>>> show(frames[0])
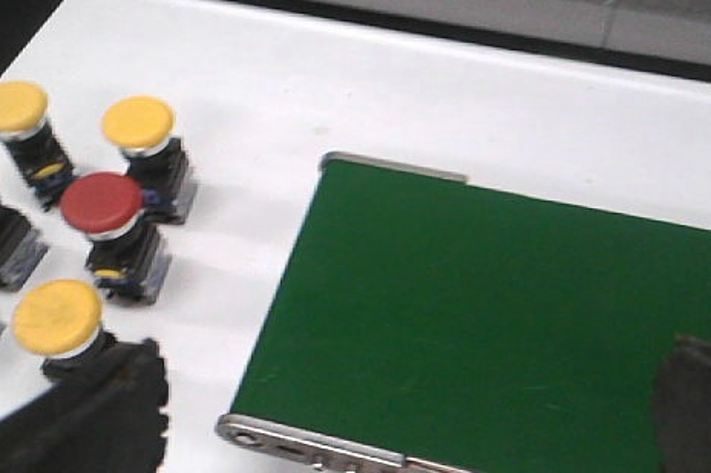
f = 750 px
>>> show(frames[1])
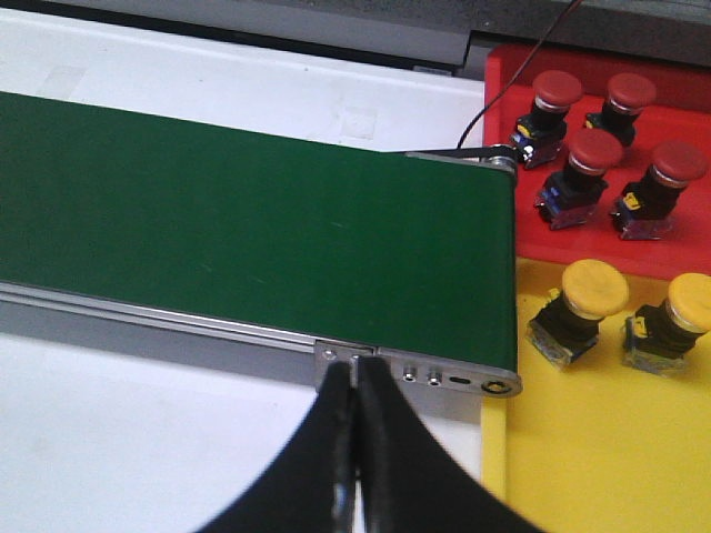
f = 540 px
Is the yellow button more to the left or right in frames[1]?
right
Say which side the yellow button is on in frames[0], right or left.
left
